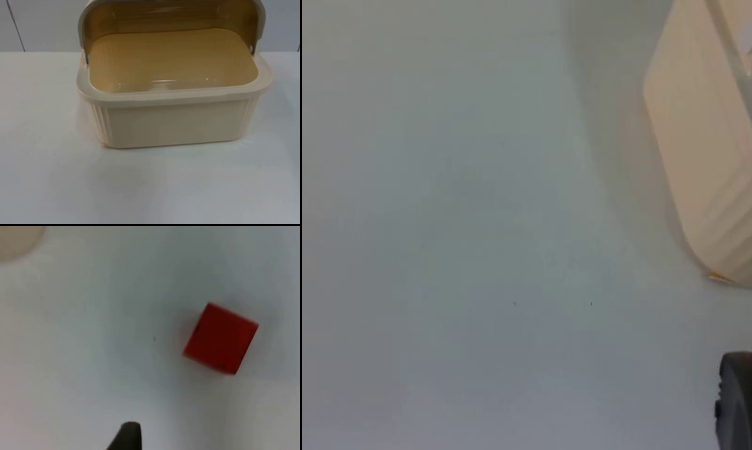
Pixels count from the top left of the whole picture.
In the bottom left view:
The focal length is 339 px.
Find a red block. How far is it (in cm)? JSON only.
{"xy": [220, 338], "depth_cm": 29.0}
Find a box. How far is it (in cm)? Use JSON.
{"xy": [5, 233], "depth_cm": 31.6}
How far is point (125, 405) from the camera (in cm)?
34.4
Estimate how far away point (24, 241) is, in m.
0.354
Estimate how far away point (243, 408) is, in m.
0.339
